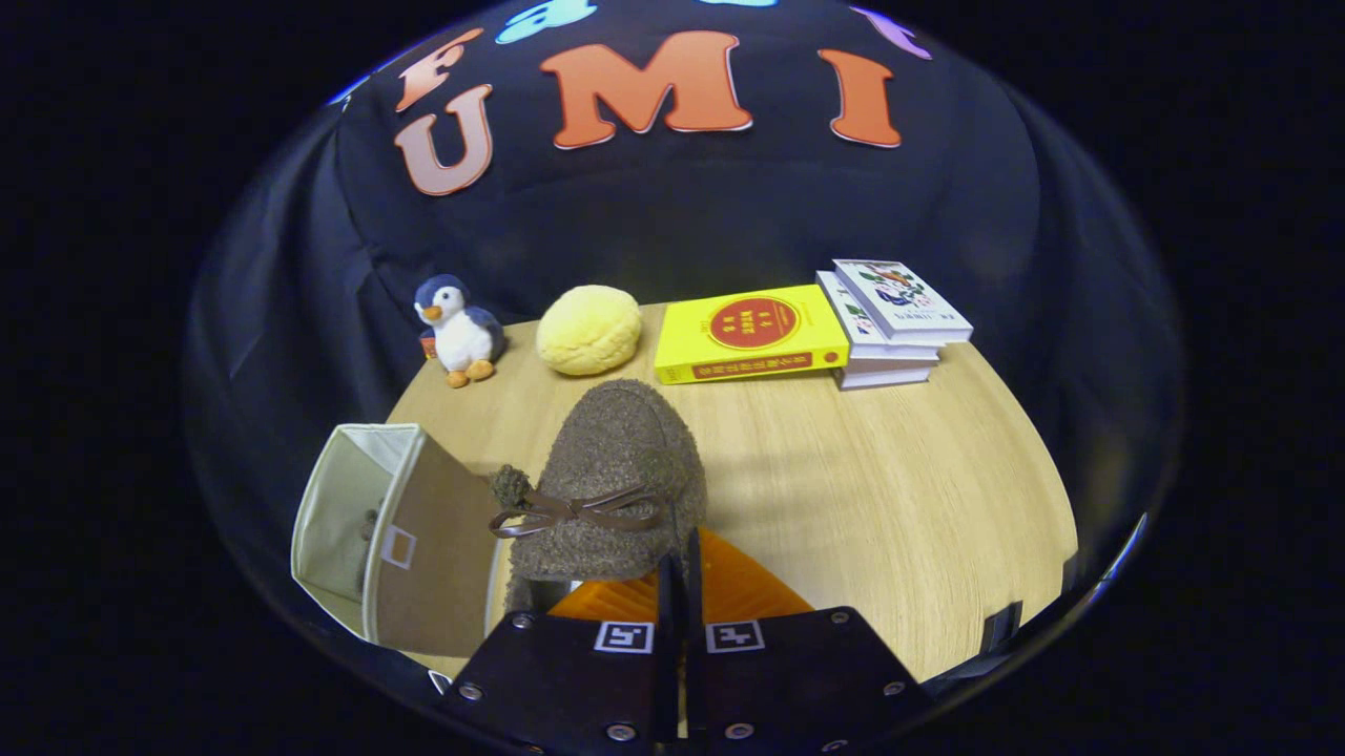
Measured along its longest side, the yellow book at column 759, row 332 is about 27 cm.
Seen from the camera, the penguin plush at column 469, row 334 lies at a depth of 55 cm.
